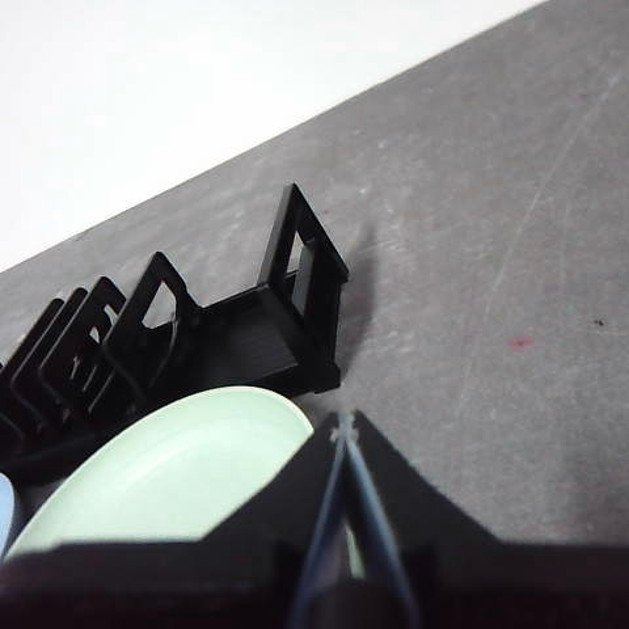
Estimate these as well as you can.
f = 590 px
What would it take, sideways and vertically, for the arm to point at the green plate at [167, 478] (meters)? -> left: 0.102 m, then down: 0.139 m
Along the tool's pointing axis, how far past the tip is the green plate at [167, 478] (meters)? -> 0.167 m
